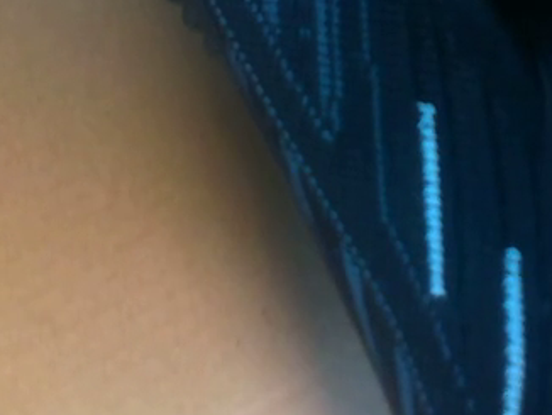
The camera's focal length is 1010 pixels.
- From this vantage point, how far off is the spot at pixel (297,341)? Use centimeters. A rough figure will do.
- 21 cm.
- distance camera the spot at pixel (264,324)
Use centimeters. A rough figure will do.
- 21 cm.
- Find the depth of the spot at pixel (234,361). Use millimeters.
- 212 mm.
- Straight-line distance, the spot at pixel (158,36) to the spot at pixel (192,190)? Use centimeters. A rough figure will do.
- 3 cm.
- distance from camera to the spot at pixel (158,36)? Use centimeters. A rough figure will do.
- 22 cm.
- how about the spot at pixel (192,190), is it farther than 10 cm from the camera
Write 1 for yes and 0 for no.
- 1
